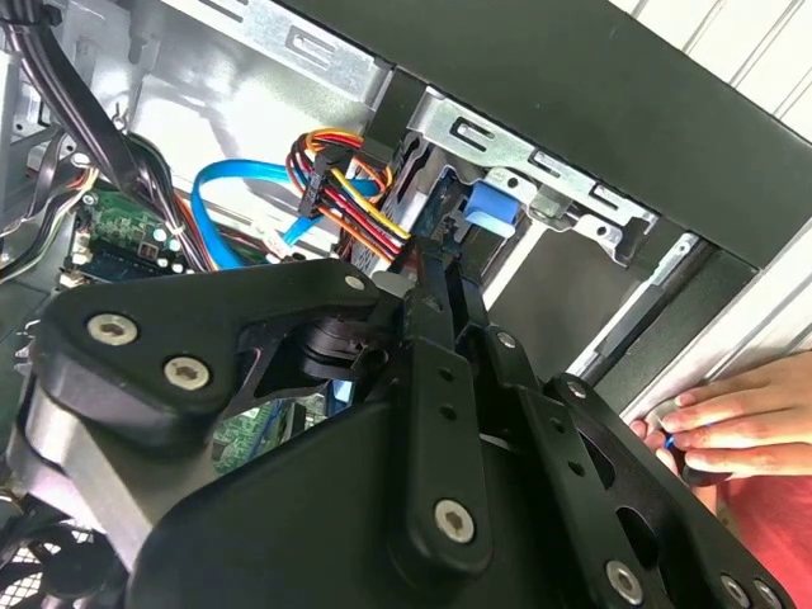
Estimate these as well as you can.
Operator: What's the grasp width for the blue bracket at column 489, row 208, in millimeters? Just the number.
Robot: 17
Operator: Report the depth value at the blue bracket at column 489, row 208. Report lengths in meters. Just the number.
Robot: 0.161
